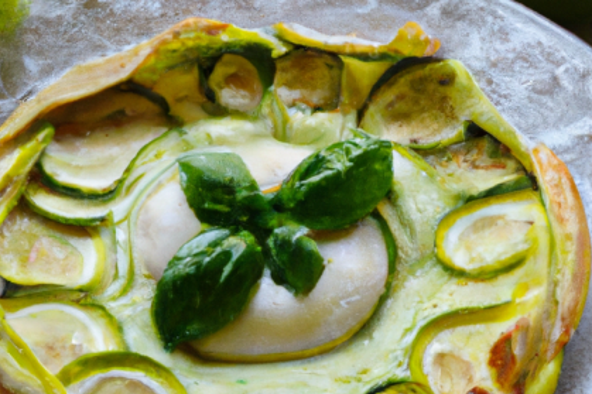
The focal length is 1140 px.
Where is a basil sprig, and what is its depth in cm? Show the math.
Location: (260, 232)
Edge pixels: (153, 311), (387, 141)
Size in pixels = sqrt((387 - 153)**2 + (311 - 141)**2) = 289 px
Physical size ~ 7.2 cm
Depth = focal length * physical size / size in pixels = 1140 * 7.2 / 289 = 28.4 cm
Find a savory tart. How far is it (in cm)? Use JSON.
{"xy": [267, 273], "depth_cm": 29.0}
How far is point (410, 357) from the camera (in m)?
0.284
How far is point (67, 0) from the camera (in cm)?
34.4
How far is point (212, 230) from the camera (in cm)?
28.1
